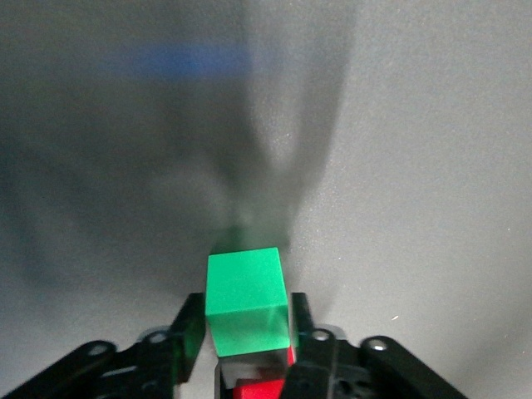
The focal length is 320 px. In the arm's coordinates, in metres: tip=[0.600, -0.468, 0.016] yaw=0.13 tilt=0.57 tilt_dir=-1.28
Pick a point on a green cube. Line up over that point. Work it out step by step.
Green cube: at (246, 307)
Where the gripper would land: (248, 324)
Error right in the picture ≈ 0.000 m
Error up in the picture ≈ 0.035 m
Picture right, in the arm's axes = (cos(yaw), sin(yaw)) = (cos(0.13), sin(0.13)) = (0.992, 0.130)
Picture up, in the arm's axes = (-sin(yaw), cos(yaw)) = (-0.130, 0.992)
Move = error right · picture right + error up · picture up = 0.000 · (0.992, 0.130) + 0.035 · (-0.130, 0.992) = (-0.005, 0.035) m
New position = tip + move = (0.600, -0.468) + (-0.005, 0.035) = (0.595, -0.433) m
Length of the move = √((-0.005)² + 0.035²) = 0.035 m
Lined up to begin with (within 0.02 m)? 0.035 ≥ 0.02, so no
